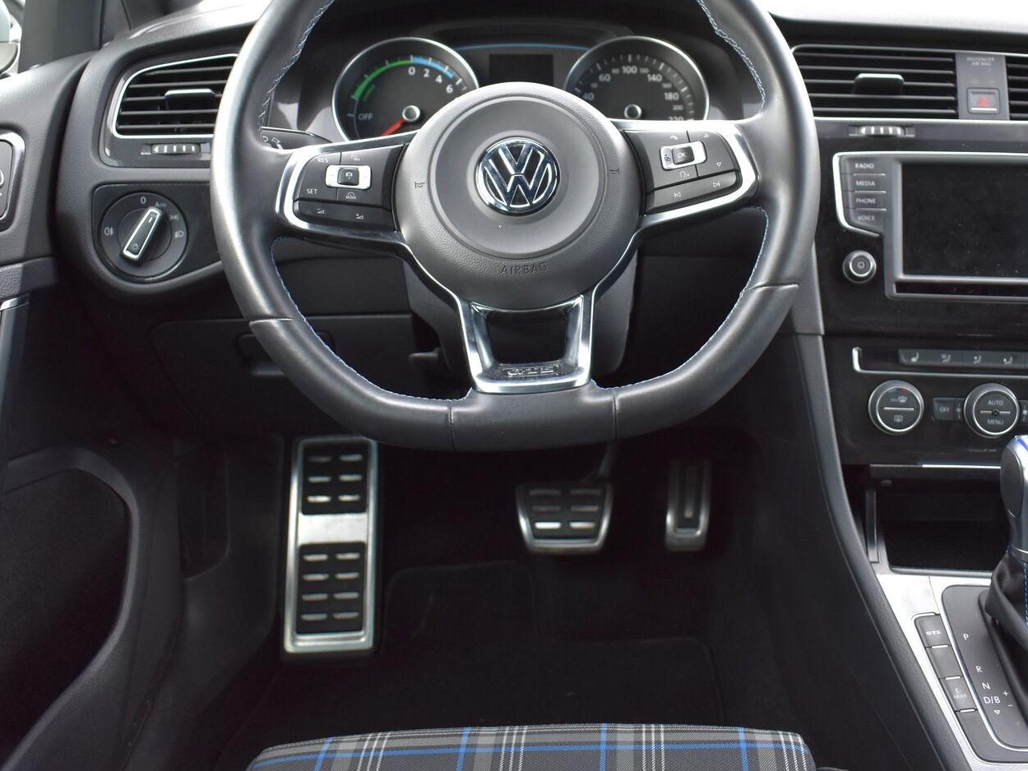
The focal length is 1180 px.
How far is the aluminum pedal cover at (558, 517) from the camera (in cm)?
118.3
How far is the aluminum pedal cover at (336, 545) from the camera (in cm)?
116.1
